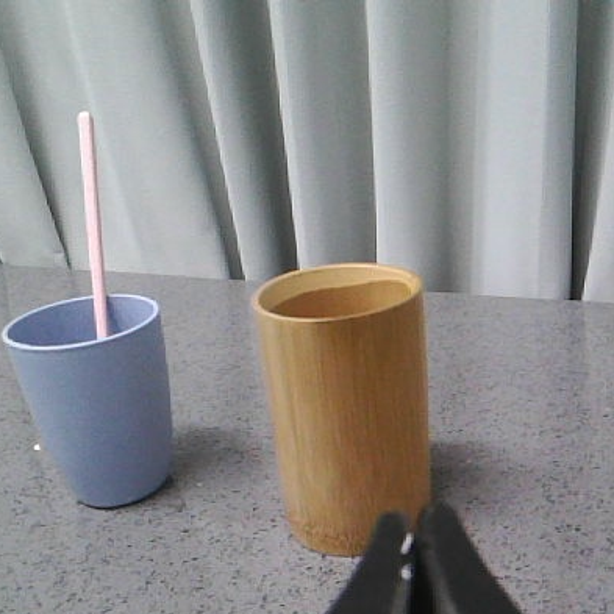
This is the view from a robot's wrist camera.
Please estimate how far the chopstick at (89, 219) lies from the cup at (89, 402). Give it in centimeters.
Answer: 11.4 cm
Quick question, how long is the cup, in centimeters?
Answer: 12.0 cm
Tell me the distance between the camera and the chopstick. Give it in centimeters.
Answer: 44.1 cm
